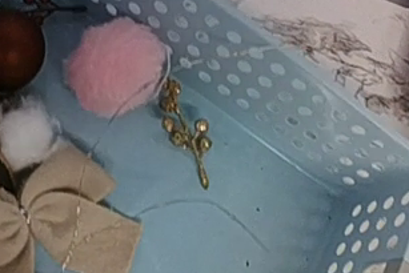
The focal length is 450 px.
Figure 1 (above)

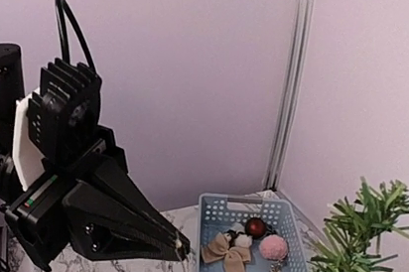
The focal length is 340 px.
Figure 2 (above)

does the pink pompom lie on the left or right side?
right
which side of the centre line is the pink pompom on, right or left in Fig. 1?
left
